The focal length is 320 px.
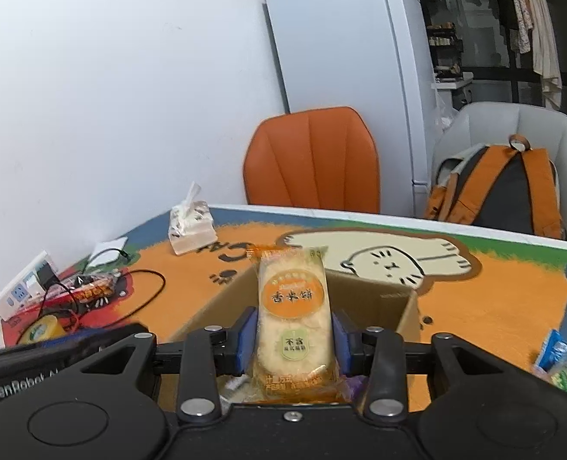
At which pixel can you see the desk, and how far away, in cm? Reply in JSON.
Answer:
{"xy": [499, 298], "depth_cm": 31.4}

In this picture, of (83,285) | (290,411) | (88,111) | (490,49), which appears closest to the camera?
(290,411)

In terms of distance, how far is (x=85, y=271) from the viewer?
0.64m

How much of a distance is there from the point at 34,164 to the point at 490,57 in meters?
3.39

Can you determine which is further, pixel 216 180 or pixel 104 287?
pixel 216 180

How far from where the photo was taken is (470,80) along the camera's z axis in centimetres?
224.0

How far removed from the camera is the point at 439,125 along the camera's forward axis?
125.2cm

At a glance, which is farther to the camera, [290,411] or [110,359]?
[110,359]

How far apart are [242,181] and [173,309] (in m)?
0.77

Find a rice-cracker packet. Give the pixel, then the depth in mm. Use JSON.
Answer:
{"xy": [293, 320], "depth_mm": 130}

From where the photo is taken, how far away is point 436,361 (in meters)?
0.08

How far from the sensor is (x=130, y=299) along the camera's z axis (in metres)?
0.49

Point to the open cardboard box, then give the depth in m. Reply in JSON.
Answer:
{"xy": [396, 305], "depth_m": 0.234}

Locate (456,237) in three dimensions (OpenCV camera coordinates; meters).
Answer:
(0.270, 0.011, 0.453)

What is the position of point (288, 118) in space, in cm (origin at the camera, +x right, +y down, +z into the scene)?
(1.6, -41.6, 115.6)

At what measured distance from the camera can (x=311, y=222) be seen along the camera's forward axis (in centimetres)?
60.7

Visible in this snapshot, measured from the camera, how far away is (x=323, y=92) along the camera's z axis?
3.695ft

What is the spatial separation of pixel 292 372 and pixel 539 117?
3.055ft

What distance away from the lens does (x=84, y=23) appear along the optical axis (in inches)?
23.65

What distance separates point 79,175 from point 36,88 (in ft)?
0.86
